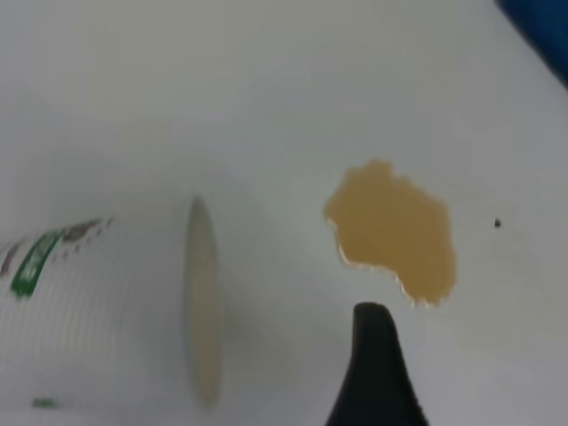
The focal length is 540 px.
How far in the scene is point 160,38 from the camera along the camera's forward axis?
324 millimetres

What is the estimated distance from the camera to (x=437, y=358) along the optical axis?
0.989 feet

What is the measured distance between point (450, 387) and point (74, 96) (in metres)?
0.266

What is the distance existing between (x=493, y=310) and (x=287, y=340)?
11.8 cm

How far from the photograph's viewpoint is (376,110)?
1.077ft

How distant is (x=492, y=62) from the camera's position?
0.340 meters

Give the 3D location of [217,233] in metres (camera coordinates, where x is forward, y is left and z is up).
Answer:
(0.305, 0.041, -0.008)

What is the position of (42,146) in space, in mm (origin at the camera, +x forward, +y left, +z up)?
(306, 138, 41)

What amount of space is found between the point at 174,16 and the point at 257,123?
82 millimetres

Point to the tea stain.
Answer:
[395, 233]

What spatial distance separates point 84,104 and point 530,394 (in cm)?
29.8

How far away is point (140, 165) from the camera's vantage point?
0.309 meters

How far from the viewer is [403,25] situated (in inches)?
13.46

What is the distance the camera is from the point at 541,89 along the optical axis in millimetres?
338

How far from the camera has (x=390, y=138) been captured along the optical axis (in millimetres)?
325

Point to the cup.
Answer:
(106, 311)
